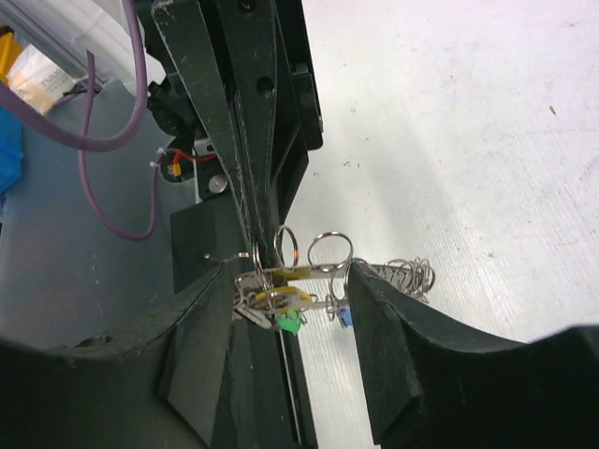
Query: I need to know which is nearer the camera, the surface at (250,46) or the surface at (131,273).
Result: The nearer one is the surface at (250,46).
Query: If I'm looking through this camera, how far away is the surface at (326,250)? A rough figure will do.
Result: I'd say 44 centimeters.
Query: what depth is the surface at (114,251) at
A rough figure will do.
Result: About 56 centimeters from the camera.
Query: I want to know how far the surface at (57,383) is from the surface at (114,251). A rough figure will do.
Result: Estimated: 57 centimeters.
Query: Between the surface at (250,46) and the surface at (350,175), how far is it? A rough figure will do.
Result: It comes to 32 centimeters.
